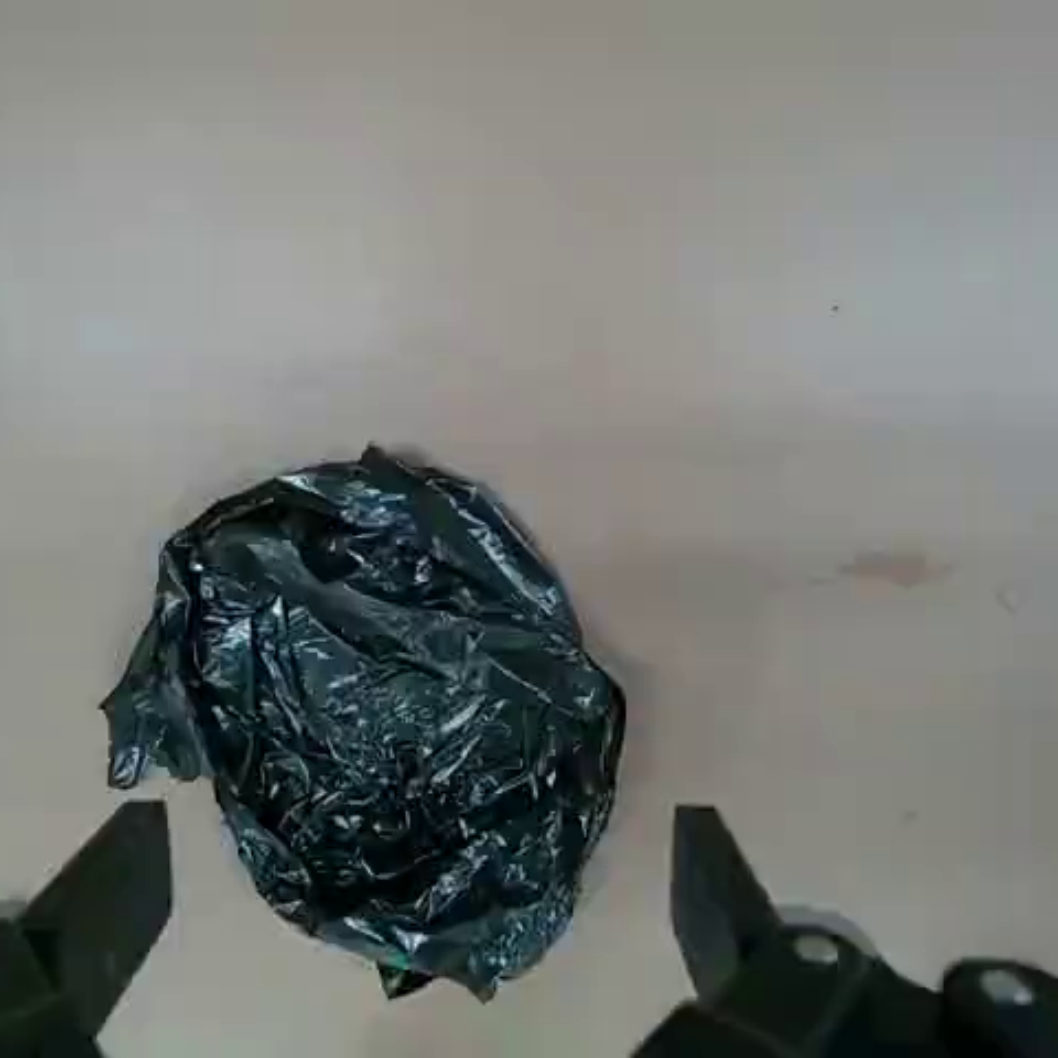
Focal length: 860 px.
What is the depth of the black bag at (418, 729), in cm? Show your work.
Real size ≈ 36.6 cm
Edge pixels: (173, 540), (584, 858)
Apparent size = √((584 − 173)² + (858 − 540)²) = 520 px
Depth = focal length × real size / apparent size = 860 × 36.6 / 520 = 60.5 cm
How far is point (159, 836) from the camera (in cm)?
15.0
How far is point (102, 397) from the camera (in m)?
0.590
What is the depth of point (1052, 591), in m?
0.630
